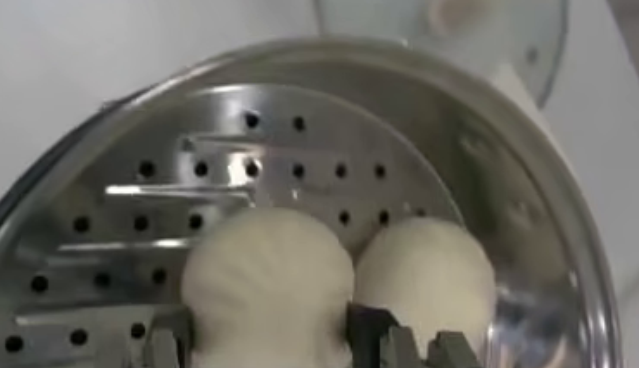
The spot at <285, 360> has a depth from the camera of 214 mm.
Looking at the spot at <439, 135> and the baozi near <268, 287>, what sits nearer the lens is the baozi near <268, 287>.
The z-distance from the camera to the spot at <68, 280> is 220 mm.
